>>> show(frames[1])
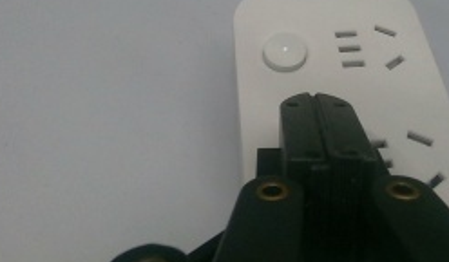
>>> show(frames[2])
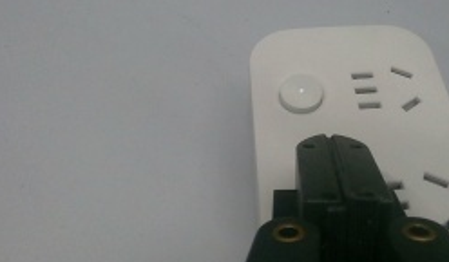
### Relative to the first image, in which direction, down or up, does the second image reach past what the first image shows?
Up.

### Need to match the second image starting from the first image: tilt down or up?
Up.

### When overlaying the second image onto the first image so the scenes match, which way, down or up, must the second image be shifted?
Up.

